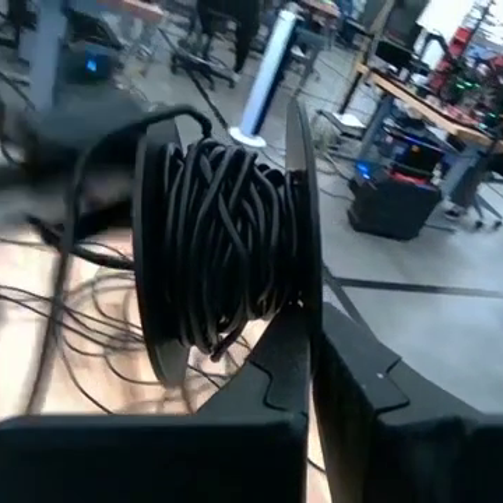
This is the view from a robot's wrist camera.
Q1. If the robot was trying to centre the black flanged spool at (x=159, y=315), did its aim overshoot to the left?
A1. no

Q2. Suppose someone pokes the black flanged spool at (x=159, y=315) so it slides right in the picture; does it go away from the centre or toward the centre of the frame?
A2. toward the centre

